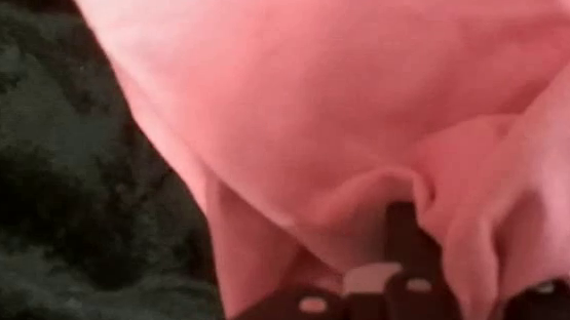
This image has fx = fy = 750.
the surface at column 520, row 9 range from camera = 6.9 inches
measured depth of the surface at column 315, row 101 = 7.1 inches
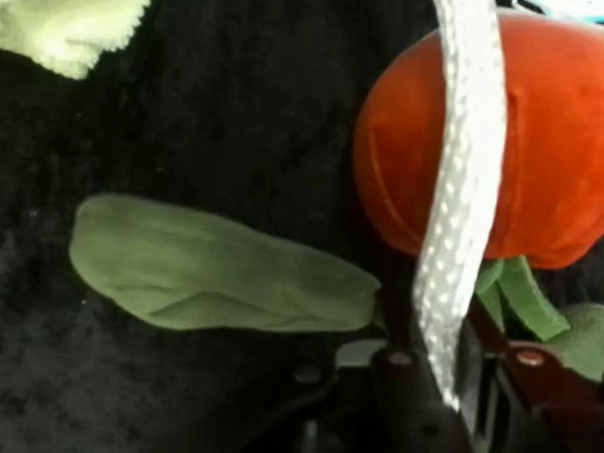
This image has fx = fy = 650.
the surface at column 161, row 70 range from camera = 7.8 inches
measured depth of the surface at column 19, row 401 = 7.7 inches
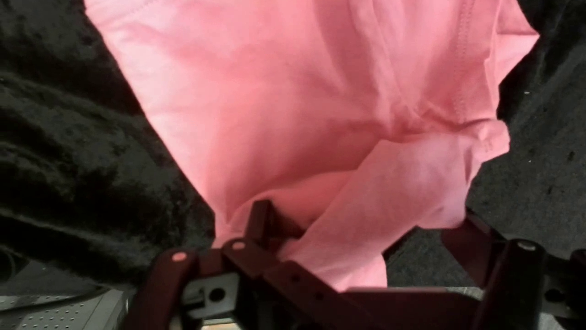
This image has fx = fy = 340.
the pink cloth near column 284, row 96 range from camera = 6.2 inches
measured depth of the surface at column 341, row 164 = 6.3 inches
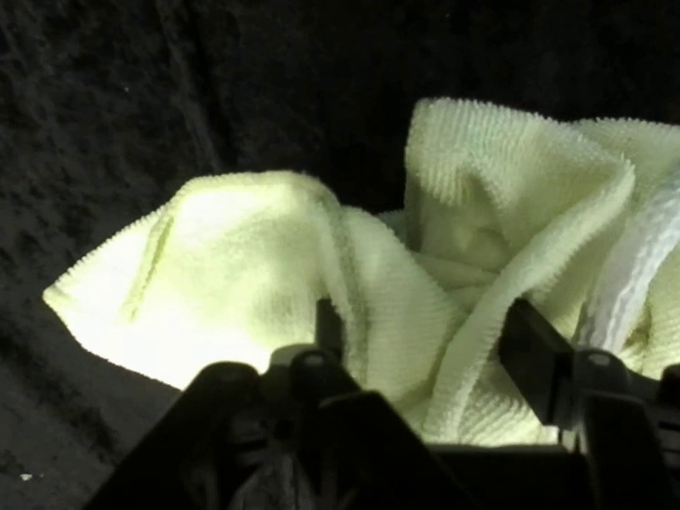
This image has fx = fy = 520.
the pale yellow-green cloth near column 241, row 263 range from camera = 6.7 inches
measured depth of the surface at column 238, row 256 = 6.7 inches
